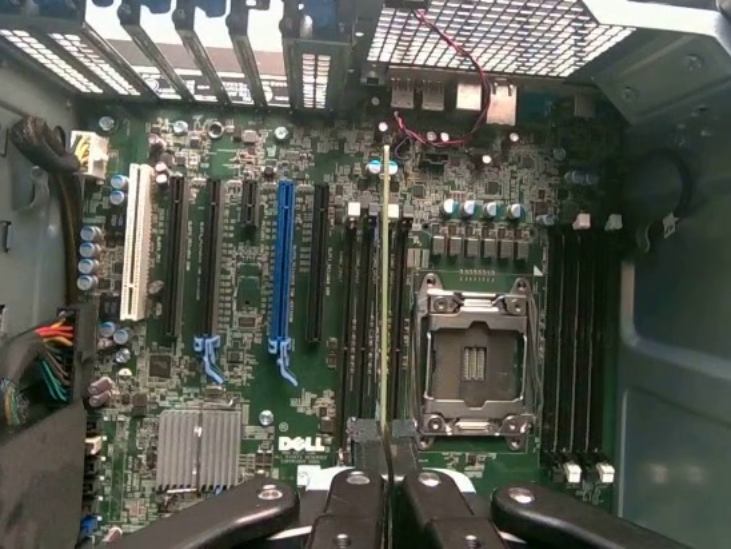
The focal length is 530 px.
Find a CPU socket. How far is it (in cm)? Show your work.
Position in the image: (472, 355)
Edge pixels: (474, 293), (474, 434)
Size in pixels = 434 - 293 = 141 px
Real size ≈ 8.4 cm
Depth = focal length × real size / size in pixels = 530 × 8.4 / 141 = 31.6 cm
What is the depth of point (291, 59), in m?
0.23
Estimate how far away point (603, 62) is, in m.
0.26
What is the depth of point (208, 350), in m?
0.29
